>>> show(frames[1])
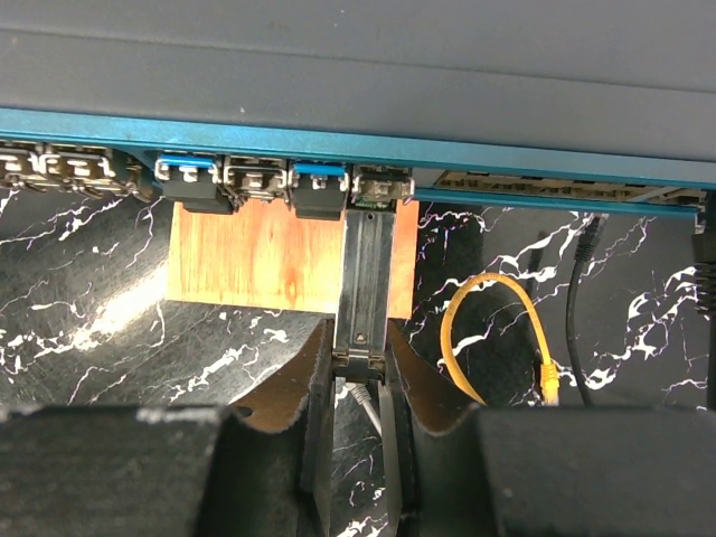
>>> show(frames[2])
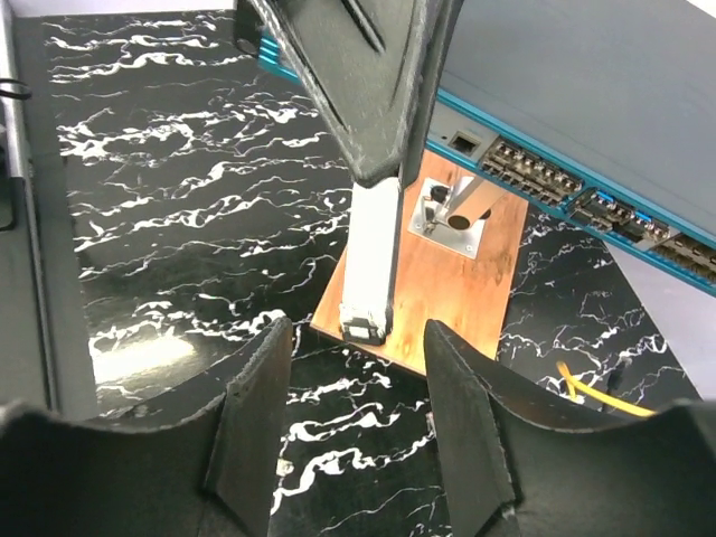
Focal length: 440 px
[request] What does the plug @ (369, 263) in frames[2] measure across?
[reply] 1.4 cm
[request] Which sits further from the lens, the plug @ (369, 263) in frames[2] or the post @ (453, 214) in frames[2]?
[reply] the post
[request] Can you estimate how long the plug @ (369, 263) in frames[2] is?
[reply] 4.4 cm
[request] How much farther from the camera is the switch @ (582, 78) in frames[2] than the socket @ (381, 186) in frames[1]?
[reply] 19.5 cm
